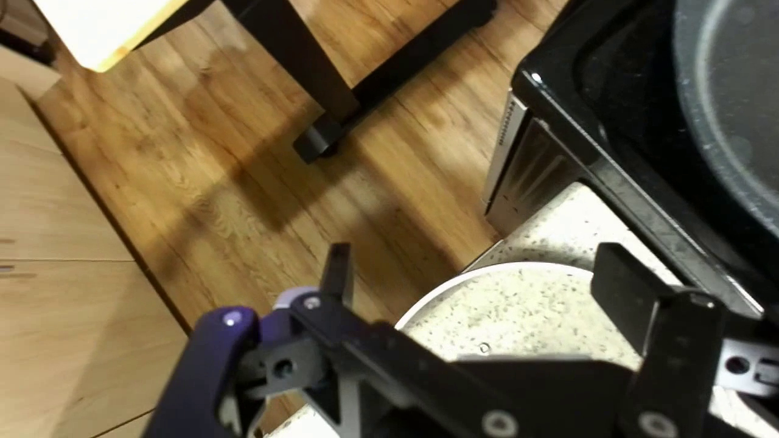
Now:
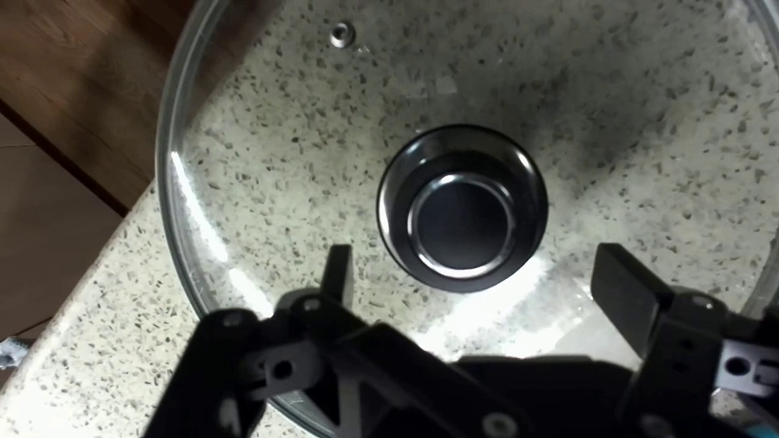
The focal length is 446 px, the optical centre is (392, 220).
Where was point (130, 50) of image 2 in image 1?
[230, 197]
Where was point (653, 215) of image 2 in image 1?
out of view
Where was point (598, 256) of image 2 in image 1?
on the gripper
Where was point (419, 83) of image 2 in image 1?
hidden
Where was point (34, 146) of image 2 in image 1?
[133, 262]
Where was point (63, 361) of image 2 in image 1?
out of view
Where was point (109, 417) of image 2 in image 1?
out of view
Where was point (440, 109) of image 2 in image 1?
hidden
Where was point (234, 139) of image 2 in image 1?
hidden
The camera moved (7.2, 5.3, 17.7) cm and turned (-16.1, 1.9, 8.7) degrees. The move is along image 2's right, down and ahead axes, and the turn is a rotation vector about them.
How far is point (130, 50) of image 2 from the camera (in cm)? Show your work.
Match in image 1: (230, 197)
Lens distortion: small
Without the rotation = (230, 197) rotated by (16.1, -1.9, -8.7) degrees = (193, 94)
Parallax in x = 193 - 130 = 63 px
Pixels from centre = 193 - 392 = -199 px
Depth = (focal length * move right - pixels from centre * move ahead) / parallax = (446 * 7.2 - (-199) * 17.7) / 63 = (3211.2 - (-3522.3)) / 63 = 6733.5 / 63 = 106.9 cm
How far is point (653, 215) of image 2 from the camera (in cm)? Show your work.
Match in image 1: out of view, so can't triangulate
Depth by eye: about 18.4 cm
